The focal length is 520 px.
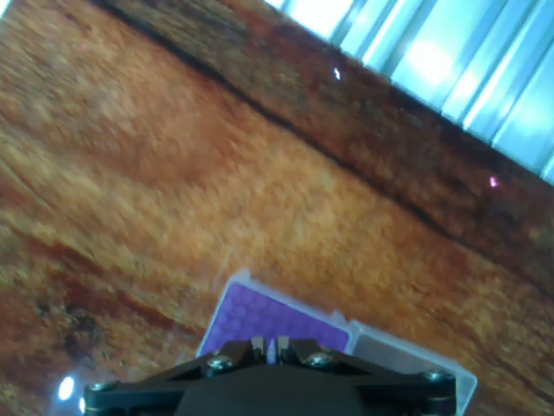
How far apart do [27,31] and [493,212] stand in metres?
0.342

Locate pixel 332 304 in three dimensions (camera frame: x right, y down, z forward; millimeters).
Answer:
(39, 66, 360)

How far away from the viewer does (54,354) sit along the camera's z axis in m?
0.370

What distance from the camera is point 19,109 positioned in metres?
0.363

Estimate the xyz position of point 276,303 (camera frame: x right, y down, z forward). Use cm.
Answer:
(0.0, 5.8, 31.7)

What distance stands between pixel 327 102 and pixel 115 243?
176 millimetres

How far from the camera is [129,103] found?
36.0cm

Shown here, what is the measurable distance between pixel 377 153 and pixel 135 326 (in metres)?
0.207

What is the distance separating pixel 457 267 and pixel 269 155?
0.149 metres

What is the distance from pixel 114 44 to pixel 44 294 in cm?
18.0

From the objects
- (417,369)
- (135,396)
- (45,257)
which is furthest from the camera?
(45,257)

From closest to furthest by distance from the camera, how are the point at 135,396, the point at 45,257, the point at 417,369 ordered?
the point at 135,396 → the point at 417,369 → the point at 45,257

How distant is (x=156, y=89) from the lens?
359 mm

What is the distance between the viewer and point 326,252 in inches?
14.12

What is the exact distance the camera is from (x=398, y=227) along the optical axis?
1.168ft

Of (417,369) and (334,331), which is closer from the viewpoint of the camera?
(334,331)

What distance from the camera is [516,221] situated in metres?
0.353

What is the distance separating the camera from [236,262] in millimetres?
362

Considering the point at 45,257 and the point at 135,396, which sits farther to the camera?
the point at 45,257

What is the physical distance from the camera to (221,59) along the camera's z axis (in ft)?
1.170

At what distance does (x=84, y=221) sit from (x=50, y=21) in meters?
0.139

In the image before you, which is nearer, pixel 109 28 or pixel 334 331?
pixel 334 331

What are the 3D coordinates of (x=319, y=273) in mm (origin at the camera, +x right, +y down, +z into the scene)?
(29, 45, 359)
